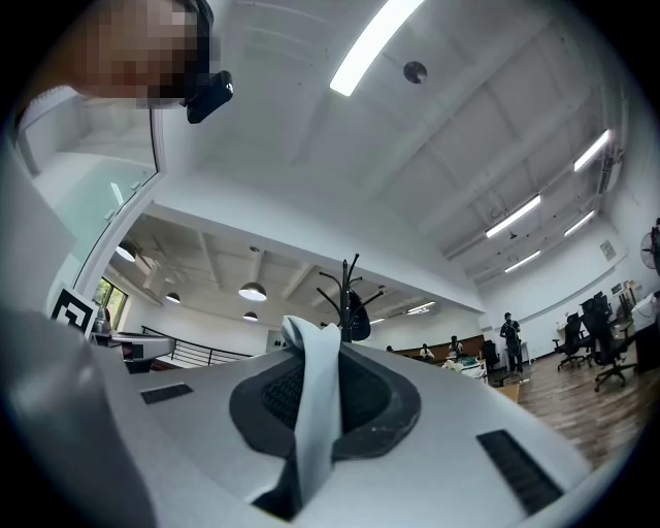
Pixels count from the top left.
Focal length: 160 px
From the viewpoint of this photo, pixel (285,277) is 5.35 m away.
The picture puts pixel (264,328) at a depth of 5.97 m.
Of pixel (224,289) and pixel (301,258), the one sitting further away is pixel (224,289).
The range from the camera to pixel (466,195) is 2.32 m.
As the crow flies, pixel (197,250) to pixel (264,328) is 4.00 m.
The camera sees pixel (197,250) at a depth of 3.58 m.
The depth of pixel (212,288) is 5.23 m.
